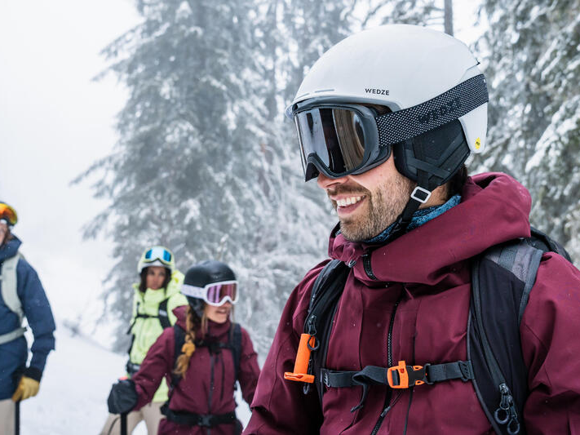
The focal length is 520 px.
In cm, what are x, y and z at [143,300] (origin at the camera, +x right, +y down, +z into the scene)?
(-189, 108, 675)

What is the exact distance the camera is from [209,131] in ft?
54.7

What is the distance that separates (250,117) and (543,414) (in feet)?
52.5

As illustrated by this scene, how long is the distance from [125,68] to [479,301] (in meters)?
17.6

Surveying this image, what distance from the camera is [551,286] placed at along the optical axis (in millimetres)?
1386

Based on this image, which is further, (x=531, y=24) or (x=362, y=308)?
(x=531, y=24)

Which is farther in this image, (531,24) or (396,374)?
(531,24)

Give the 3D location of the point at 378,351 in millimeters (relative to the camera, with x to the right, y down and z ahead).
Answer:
(276, 420, 1636)

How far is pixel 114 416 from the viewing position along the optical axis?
586 cm

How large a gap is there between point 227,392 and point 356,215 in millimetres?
3277

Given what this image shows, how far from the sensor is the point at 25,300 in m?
5.12

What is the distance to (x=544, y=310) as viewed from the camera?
4.45ft

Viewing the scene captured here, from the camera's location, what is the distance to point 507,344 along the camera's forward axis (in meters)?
1.39

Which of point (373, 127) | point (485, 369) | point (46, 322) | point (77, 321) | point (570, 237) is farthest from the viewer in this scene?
point (77, 321)

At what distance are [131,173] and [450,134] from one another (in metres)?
15.9

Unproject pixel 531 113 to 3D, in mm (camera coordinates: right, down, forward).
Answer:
(4380, -1895, 9451)

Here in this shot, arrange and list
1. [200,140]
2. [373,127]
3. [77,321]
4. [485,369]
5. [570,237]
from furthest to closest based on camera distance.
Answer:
[77,321]
[200,140]
[570,237]
[373,127]
[485,369]

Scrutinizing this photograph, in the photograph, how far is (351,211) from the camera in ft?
5.78

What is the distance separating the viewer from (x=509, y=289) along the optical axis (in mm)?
1428

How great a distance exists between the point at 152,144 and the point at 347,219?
15.6 meters

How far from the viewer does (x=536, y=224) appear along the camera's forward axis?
26.2ft

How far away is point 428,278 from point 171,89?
51.1 ft

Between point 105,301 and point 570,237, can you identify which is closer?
point 570,237
